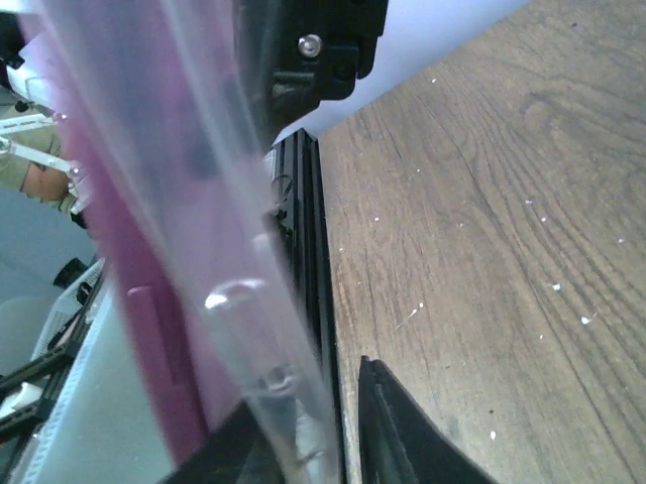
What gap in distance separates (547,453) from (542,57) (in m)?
0.440

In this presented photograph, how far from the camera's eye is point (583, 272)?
293 millimetres

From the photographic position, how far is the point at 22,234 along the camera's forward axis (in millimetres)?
2951

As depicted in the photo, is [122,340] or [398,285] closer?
[398,285]

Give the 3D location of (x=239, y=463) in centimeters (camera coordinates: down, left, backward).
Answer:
(3.1, 1.1, -5.5)

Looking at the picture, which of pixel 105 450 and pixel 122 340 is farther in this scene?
pixel 122 340

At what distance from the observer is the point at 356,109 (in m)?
0.727

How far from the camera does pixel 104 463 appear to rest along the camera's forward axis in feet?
1.571

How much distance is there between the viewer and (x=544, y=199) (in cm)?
35.1

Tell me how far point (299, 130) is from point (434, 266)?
0.469m

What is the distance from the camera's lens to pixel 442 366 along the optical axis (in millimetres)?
312

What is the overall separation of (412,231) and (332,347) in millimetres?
147

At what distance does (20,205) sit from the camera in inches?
115.10

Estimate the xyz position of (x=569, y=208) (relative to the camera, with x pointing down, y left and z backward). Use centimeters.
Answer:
(-2.9, -21.1, -33.2)

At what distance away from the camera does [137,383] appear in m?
0.543

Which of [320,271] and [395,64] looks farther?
[395,64]

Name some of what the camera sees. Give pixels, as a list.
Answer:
- clear case (217, 252)

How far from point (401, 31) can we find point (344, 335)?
518 millimetres
